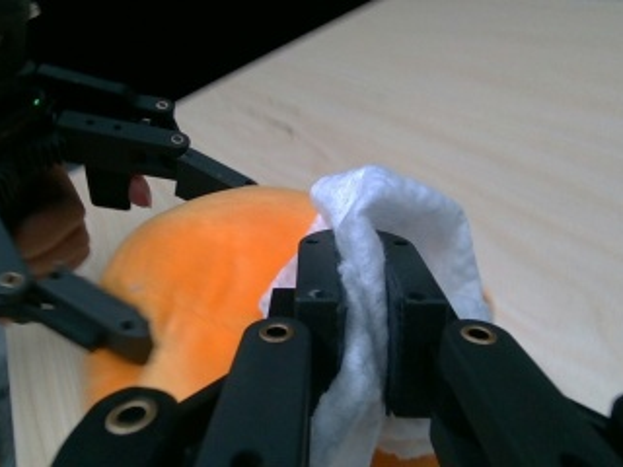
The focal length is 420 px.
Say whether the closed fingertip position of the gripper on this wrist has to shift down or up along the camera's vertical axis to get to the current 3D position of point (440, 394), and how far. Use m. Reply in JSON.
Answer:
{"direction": "down", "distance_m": 0.020}

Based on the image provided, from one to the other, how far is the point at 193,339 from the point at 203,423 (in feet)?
0.117

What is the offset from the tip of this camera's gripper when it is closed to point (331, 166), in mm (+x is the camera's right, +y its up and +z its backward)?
(7, 57, -209)

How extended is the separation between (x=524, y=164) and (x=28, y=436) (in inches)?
12.61

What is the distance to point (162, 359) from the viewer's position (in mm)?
97

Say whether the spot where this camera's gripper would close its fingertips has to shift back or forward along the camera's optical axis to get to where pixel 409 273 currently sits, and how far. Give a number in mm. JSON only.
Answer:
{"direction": "back", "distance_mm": 31}

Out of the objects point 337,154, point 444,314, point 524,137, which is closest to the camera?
point 444,314

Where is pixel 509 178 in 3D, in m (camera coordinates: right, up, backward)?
(0.122, 0.034, -0.261)

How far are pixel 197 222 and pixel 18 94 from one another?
0.337 feet

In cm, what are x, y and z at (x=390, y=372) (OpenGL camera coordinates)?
(1.5, -2.6, -7.8)

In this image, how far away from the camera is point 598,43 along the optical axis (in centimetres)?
35.5

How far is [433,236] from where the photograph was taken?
11.9 centimetres

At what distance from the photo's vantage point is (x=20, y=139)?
157 millimetres

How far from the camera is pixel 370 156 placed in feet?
1.039

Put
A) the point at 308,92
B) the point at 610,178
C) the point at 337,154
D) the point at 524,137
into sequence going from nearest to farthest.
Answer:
the point at 610,178 → the point at 524,137 → the point at 337,154 → the point at 308,92

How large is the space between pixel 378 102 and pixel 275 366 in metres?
0.351

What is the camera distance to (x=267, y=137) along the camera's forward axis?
1.253 ft

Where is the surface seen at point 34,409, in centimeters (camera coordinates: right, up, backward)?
(-14.9, -9.5, -22.5)

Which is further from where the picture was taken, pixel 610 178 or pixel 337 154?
pixel 337 154

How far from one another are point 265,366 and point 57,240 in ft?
0.529

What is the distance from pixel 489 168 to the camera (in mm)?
272

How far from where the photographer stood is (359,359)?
0.078 meters

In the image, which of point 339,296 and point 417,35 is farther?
point 417,35

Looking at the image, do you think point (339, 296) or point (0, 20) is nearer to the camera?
point (339, 296)

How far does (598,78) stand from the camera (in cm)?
31.6

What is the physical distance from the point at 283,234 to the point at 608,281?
16.5 centimetres

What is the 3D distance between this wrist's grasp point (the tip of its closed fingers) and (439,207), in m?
0.030
